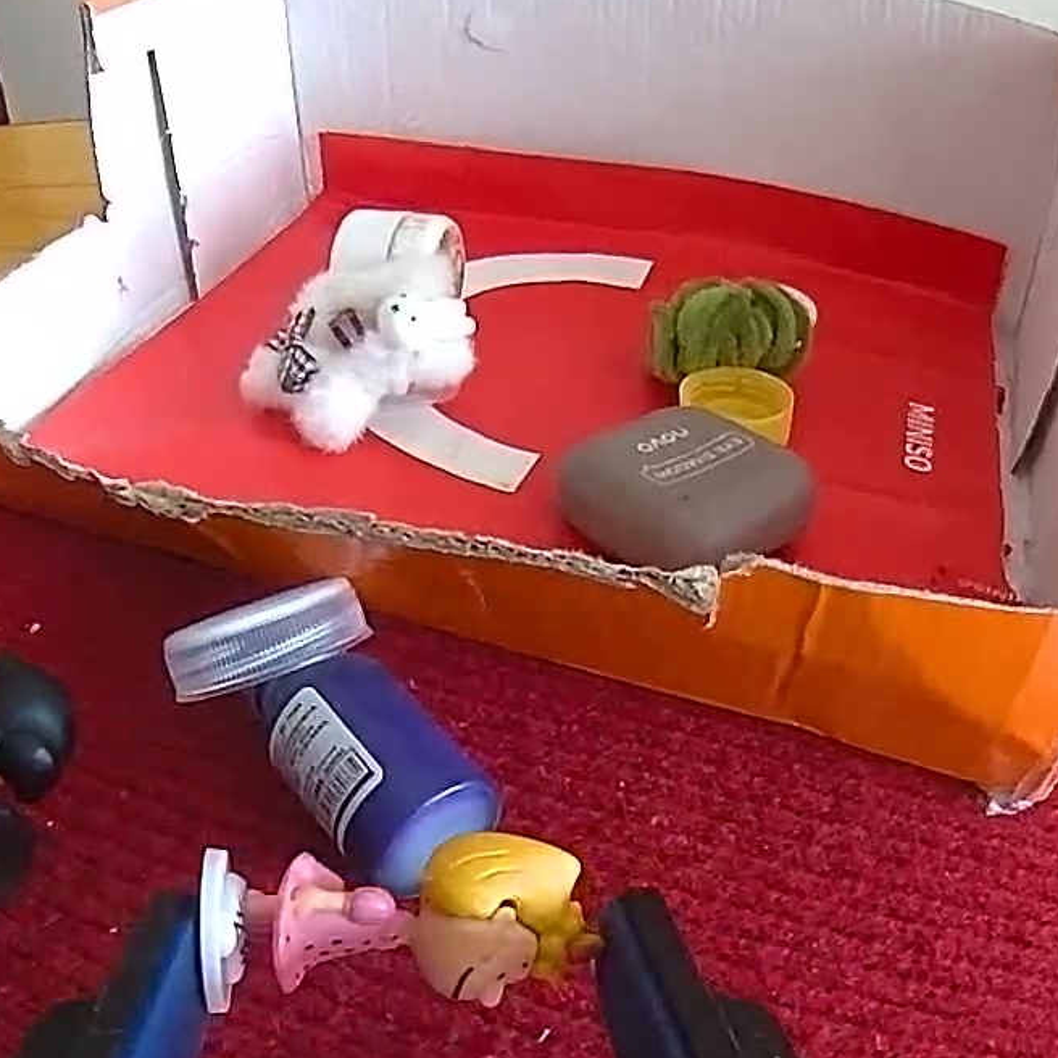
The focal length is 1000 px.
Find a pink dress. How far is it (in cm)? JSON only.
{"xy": [321, 923], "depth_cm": 11.9}
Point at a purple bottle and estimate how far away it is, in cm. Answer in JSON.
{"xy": [366, 762], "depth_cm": 16.2}
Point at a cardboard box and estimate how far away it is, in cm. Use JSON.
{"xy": [957, 179], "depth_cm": 25.8}
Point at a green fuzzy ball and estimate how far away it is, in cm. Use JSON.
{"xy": [715, 318], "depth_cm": 24.5}
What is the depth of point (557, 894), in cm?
11.7
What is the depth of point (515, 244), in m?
0.330
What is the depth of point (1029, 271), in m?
0.263
